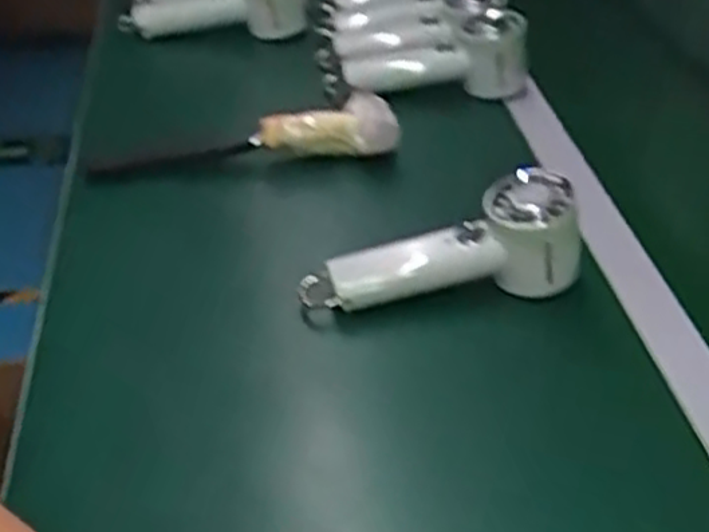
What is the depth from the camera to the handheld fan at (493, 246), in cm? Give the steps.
Edges: (304, 278), (581, 258)
Physical size across the line of sight ≈ 20.1 cm
Apparent size = sqrt((581 - 304)^2 + (278 - 258)^2) = 278 px
Focal length ≈ 850 px
Depth = focal length * physical size / apparent size = 850 * 20.1 / 278 = 61.5 cm
